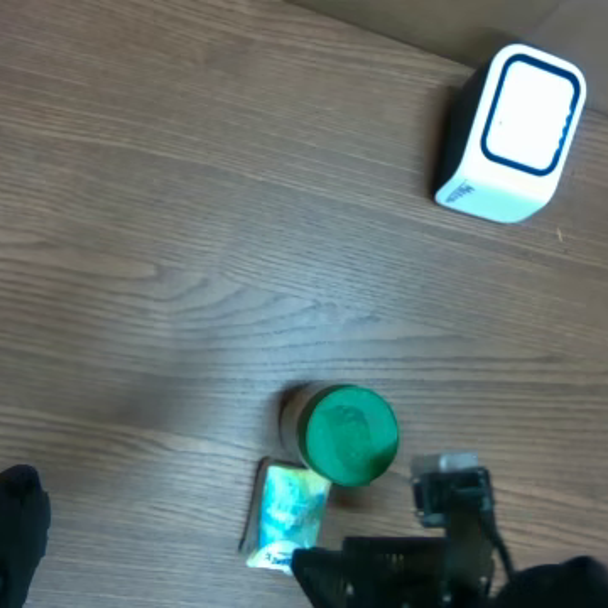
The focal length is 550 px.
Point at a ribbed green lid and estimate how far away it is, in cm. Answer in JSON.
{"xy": [347, 431], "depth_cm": 36.7}
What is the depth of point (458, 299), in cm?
49.5
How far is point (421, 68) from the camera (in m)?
0.51
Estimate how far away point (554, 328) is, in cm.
51.9
